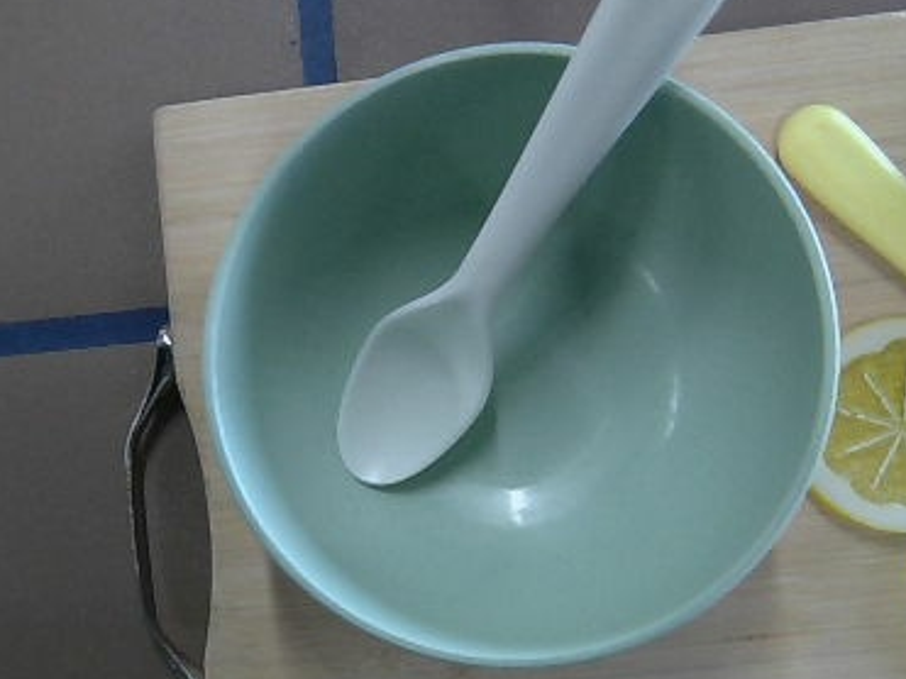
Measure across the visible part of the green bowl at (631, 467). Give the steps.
Actual size: about 13.5 cm
Edges: (223, 264), (819, 453)
Size in pixels = sqrt((819 - 223)^2 + (453 - 264)^2) = 625 px
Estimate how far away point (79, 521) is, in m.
0.34
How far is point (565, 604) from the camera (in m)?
0.26
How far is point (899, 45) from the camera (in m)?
0.31
